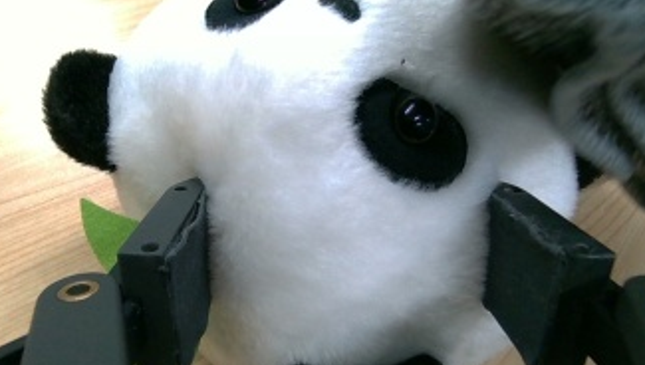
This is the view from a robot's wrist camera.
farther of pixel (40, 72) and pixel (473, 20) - pixel (40, 72)
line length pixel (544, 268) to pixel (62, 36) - 25.6 cm
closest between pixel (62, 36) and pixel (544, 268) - pixel (544, 268)
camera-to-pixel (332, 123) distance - 9.5 cm
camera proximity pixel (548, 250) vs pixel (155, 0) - pixel (548, 250)
